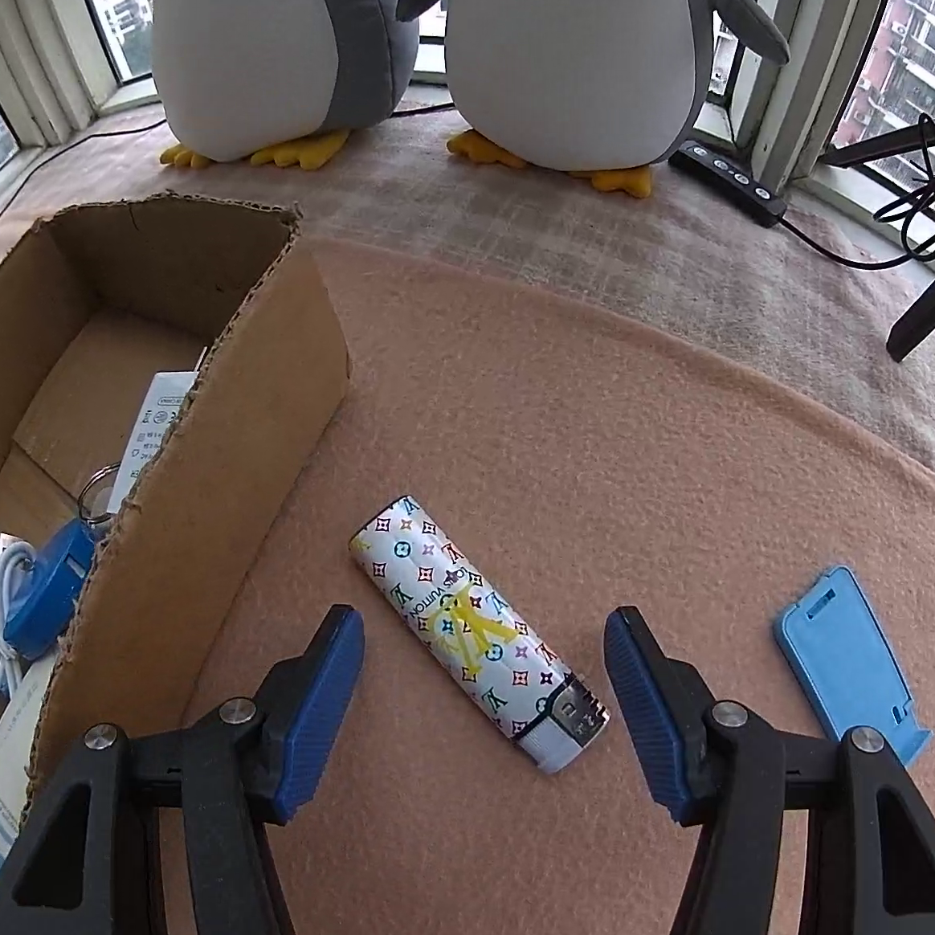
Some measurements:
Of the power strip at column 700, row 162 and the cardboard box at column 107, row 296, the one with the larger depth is the power strip.
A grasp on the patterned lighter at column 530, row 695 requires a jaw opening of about 2.3 cm.
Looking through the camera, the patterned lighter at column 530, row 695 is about 11.3 cm away.
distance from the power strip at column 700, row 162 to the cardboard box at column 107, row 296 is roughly 30.5 cm
